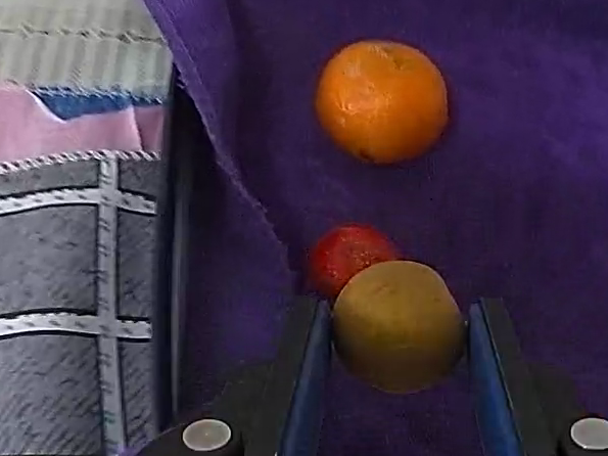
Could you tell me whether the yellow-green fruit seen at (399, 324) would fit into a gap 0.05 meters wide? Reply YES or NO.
YES
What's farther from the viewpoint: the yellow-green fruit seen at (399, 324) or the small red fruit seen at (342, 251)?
the small red fruit
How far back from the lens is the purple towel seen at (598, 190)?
23.0 centimeters
